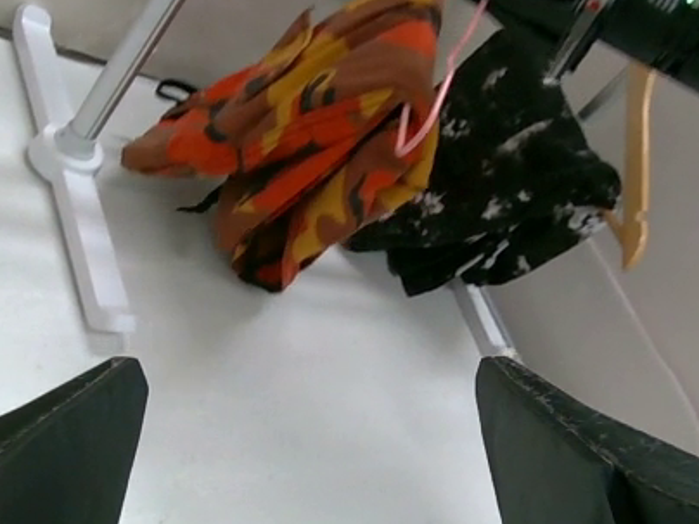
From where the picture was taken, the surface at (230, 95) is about 0.56 meters away.
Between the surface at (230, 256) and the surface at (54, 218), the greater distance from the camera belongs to the surface at (230, 256).
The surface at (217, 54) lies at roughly 0.80 meters from the camera.
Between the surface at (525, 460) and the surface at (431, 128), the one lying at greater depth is the surface at (431, 128).
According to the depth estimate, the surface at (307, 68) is 0.52 meters from the camera.
